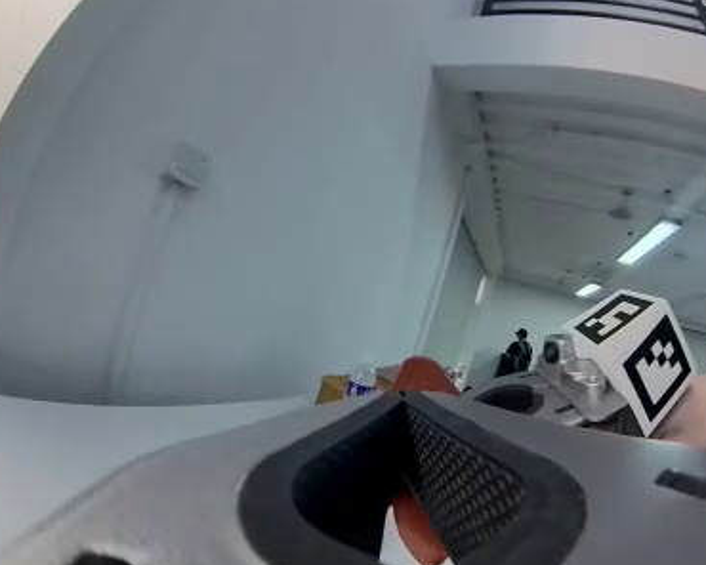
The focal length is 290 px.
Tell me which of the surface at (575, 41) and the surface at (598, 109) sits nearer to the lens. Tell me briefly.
Looks like the surface at (575, 41).

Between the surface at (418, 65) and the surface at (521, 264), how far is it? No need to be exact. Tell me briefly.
That's roughly 4.0 meters.

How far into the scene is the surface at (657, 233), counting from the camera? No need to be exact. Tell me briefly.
Close to 1.6 meters.

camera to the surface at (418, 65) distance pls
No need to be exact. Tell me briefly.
1.2 meters or so.

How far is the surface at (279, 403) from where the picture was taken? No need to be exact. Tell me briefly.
Maybe 0.8 meters.

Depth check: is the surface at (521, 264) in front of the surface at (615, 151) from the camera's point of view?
Nope

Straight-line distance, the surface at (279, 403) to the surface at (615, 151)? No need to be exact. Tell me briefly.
Estimated: 2.6 meters.

